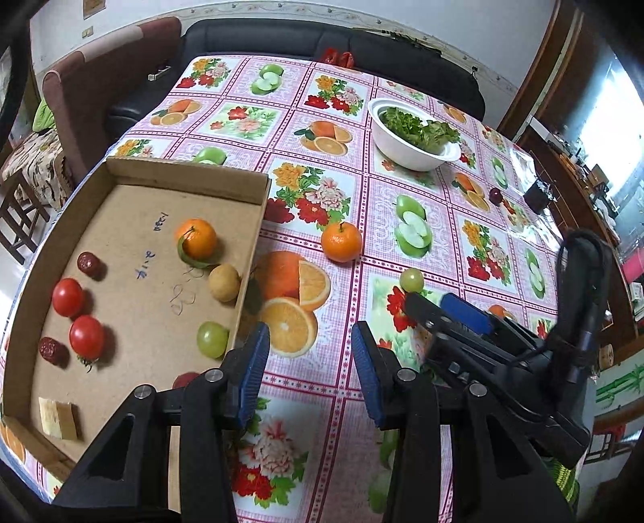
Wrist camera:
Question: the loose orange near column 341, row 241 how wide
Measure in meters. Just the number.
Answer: 0.035

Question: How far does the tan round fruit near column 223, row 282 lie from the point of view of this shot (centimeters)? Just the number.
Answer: 16.9

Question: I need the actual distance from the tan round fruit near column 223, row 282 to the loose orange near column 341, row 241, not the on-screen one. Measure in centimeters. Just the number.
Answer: 9.8

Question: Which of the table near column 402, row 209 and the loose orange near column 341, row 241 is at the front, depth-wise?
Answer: loose orange

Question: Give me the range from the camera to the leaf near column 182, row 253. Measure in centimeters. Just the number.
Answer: 17.0

